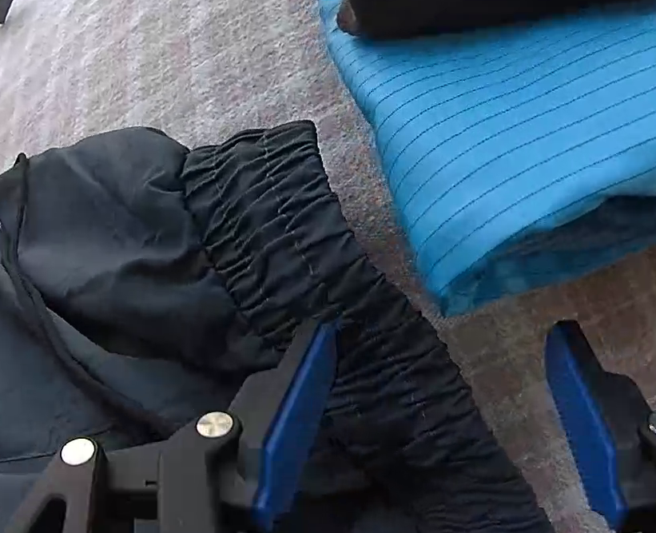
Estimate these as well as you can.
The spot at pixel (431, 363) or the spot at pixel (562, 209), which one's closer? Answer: spot at pixel (562, 209)
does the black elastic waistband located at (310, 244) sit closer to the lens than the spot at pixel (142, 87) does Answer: Yes.
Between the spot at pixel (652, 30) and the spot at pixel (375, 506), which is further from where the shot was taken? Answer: spot at pixel (375, 506)
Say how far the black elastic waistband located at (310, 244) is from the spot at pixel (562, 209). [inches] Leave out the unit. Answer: 3.0
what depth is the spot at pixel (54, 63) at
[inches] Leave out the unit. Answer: 12.0
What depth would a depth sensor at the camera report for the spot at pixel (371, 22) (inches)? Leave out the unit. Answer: 4.3
